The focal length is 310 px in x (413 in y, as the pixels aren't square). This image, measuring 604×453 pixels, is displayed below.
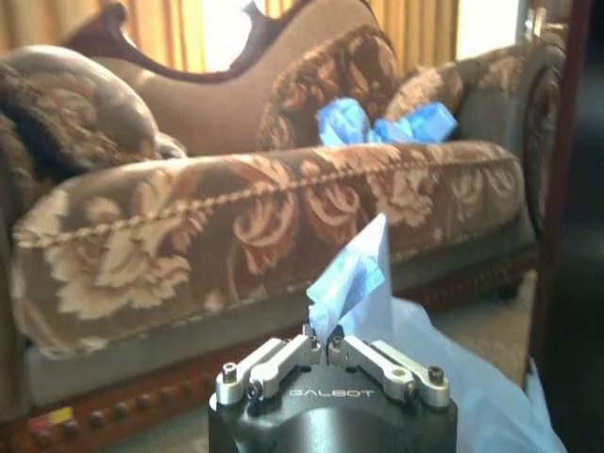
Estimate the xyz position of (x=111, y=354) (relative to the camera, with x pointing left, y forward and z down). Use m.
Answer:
(0.367, 0.575, 0.177)

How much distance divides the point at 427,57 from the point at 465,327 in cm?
220.4

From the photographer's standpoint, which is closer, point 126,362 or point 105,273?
point 105,273

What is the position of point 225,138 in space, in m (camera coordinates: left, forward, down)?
(0.360, 1.355, -0.302)

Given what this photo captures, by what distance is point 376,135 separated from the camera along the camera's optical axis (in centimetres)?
106.9

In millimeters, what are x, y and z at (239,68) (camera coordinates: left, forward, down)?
(331, 1509, -594)

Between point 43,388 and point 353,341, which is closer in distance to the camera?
point 353,341

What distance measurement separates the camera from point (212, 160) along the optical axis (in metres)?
0.615

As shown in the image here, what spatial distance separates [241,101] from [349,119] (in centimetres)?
56.6

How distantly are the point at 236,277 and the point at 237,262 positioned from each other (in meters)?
0.021

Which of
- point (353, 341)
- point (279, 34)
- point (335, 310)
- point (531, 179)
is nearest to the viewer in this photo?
point (353, 341)

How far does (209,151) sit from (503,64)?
1.166 metres

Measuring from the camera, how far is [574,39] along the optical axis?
512 millimetres

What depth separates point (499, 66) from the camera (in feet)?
3.675

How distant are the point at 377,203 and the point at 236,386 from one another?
2.051 ft

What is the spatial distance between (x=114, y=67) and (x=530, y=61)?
5.115 ft

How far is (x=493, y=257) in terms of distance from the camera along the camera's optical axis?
1099 mm

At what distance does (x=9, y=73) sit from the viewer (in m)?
0.531

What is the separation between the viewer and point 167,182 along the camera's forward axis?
1.803 feet

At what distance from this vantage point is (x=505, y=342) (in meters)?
0.987

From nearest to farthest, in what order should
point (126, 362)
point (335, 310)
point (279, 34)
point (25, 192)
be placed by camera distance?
point (335, 310)
point (25, 192)
point (126, 362)
point (279, 34)

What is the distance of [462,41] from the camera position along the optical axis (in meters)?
2.574

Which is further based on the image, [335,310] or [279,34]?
[279,34]
